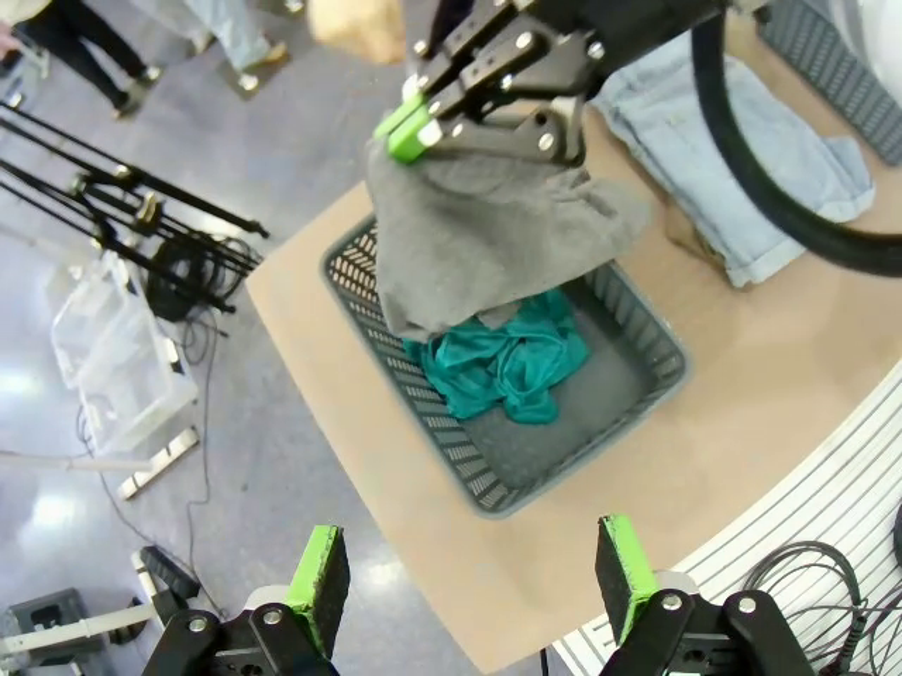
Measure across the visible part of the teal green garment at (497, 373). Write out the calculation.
Real size: about 15.4 cm
Edges: (443, 393), (584, 344)
Size in the image = sqrt((584 - 443)^2 + (393 - 344)^2) = 149 px
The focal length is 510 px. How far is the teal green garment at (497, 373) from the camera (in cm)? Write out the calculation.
Depth = focal length * real size / size in the image = 510 * 15.4 / 149 = 52.7 cm
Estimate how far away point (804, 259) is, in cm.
49.3
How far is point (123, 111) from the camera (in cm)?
186.4
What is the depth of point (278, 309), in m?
0.617
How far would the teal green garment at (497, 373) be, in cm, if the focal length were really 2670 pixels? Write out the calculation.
Depth = focal length * real size / size in the image = 2670 * 15.4 / 149 = 276.0 cm
